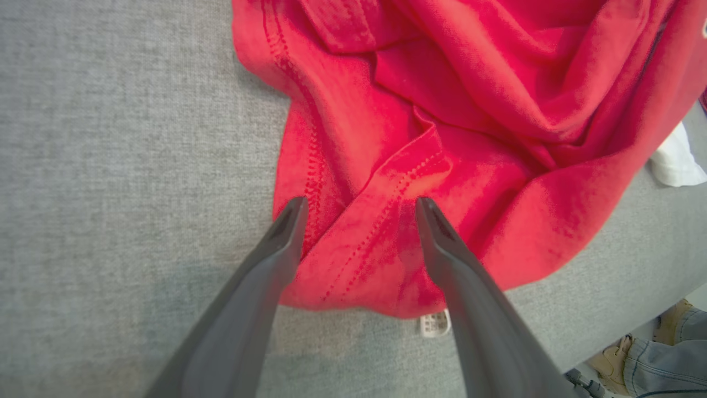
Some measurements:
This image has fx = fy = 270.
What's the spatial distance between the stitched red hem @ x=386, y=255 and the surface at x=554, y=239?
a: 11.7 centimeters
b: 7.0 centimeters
b: 7.0 centimeters
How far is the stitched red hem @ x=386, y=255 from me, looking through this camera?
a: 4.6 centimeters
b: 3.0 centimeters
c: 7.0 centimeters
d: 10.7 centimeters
d: 10.7 centimeters
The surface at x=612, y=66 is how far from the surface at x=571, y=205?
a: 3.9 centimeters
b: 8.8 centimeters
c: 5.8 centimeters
c: 5.8 centimeters
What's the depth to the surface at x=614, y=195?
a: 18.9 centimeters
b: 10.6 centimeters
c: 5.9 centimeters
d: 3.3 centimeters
b: 10.6 centimeters
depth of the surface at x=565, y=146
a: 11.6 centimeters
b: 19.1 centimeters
a: 11.6 centimeters
